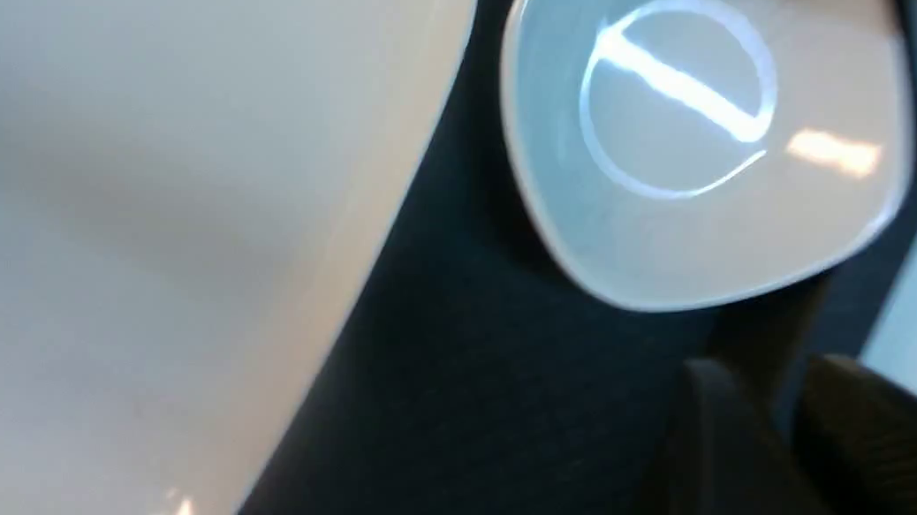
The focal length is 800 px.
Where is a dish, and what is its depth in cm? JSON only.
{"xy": [686, 109], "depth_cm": 26.4}
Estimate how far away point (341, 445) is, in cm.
25.9
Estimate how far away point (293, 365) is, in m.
0.248
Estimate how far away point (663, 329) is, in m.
0.272
